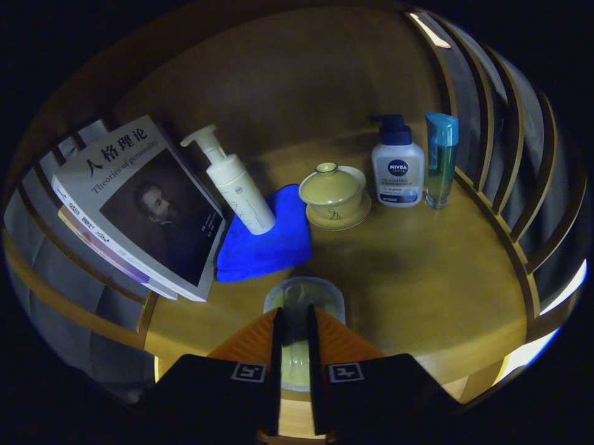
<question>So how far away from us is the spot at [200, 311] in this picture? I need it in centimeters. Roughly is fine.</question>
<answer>23cm</answer>
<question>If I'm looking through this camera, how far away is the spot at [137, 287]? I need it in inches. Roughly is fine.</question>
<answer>10in</answer>
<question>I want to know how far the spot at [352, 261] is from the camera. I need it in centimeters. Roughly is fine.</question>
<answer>22cm</answer>
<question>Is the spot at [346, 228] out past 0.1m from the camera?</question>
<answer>yes</answer>
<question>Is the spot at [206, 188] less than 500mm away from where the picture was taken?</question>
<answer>yes</answer>
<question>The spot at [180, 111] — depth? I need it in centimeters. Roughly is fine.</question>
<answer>23cm</answer>
